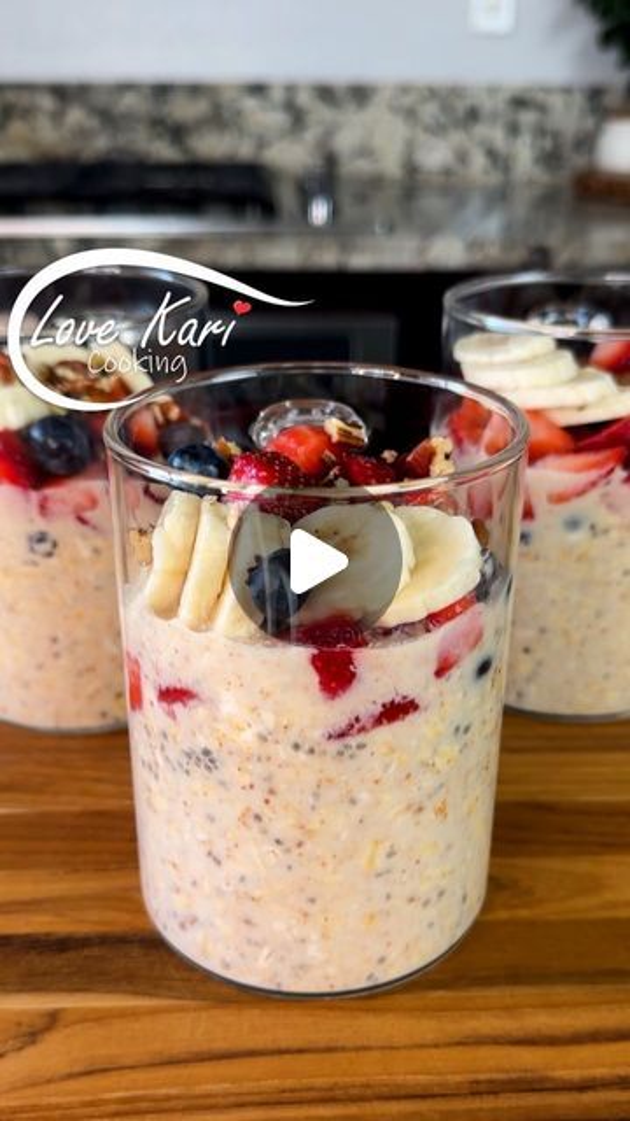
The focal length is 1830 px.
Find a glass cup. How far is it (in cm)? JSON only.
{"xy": [315, 678], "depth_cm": 38.3}
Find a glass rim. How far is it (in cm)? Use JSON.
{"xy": [317, 491], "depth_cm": 37.0}
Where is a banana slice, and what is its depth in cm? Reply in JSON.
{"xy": [205, 566], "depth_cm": 38.1}
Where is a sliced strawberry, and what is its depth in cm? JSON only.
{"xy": [377, 719], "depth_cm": 39.0}
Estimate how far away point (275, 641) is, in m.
0.381
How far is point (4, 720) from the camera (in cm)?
51.8
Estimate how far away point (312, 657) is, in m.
0.381
